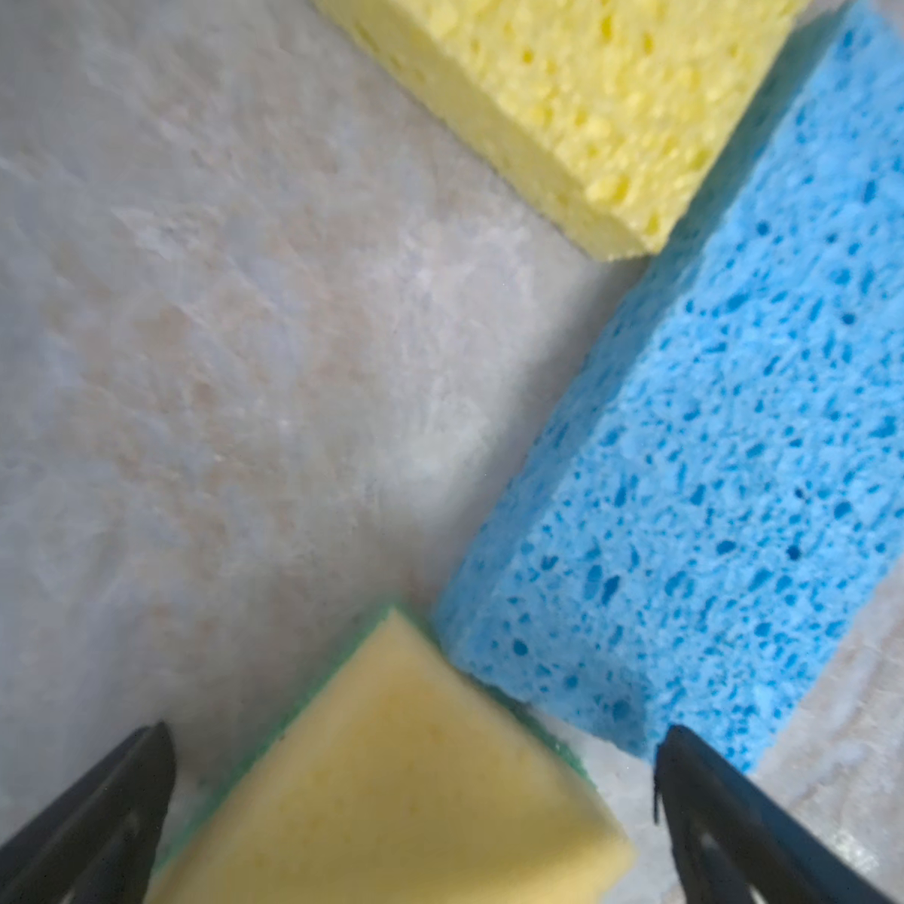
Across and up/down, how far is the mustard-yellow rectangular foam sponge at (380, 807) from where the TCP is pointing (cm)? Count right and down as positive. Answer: -0.6, +0.0
